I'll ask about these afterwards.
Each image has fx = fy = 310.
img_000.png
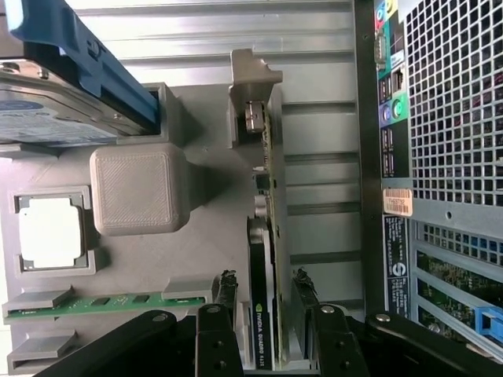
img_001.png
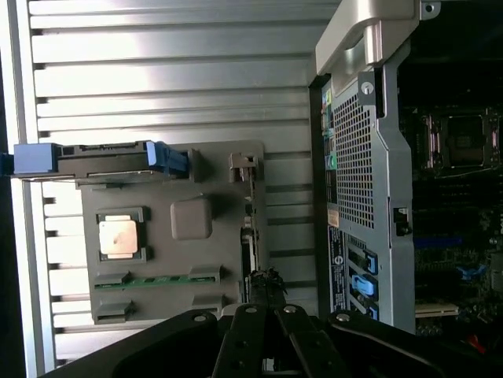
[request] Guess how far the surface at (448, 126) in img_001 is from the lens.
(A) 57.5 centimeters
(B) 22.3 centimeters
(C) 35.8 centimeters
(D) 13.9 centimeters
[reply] C
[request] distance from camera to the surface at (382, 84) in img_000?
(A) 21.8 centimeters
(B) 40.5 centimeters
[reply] A
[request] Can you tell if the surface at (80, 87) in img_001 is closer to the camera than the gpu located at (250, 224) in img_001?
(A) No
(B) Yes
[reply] A
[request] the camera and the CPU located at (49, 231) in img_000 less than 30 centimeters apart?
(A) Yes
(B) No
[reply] A
